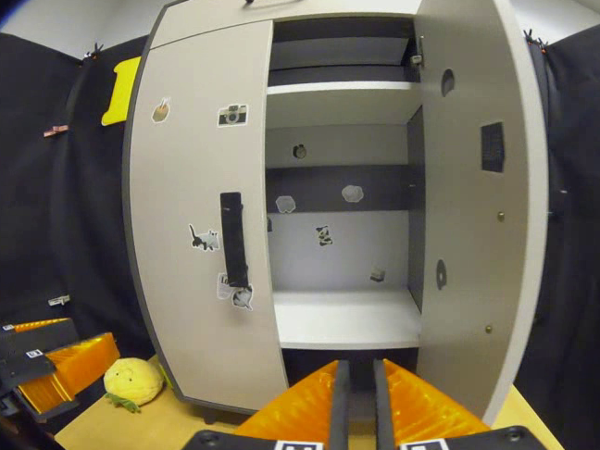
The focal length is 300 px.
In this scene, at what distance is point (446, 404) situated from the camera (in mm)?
79

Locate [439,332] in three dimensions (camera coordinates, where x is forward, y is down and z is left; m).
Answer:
(0.307, 0.150, -0.164)

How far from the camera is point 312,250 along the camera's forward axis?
27.41 inches

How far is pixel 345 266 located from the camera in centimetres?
68.4

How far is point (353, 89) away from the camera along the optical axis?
41.0 cm

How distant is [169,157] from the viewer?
1.392 feet

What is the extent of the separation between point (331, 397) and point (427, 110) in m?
0.387

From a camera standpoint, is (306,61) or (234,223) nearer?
(234,223)

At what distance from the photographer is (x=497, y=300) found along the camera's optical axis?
165 mm

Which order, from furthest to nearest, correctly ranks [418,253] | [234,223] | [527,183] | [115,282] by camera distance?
[115,282], [418,253], [234,223], [527,183]

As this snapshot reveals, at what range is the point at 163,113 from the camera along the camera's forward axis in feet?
1.382

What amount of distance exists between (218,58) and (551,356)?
1.337 m

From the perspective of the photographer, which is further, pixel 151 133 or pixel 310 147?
pixel 310 147

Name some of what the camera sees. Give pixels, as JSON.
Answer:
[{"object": "counter", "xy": [135, 445]}]

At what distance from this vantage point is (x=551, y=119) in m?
0.726

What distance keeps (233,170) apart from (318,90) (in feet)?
0.634

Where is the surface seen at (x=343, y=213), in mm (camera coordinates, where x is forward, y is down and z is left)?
(669, -30, -100)

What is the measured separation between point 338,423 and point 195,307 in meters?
0.422
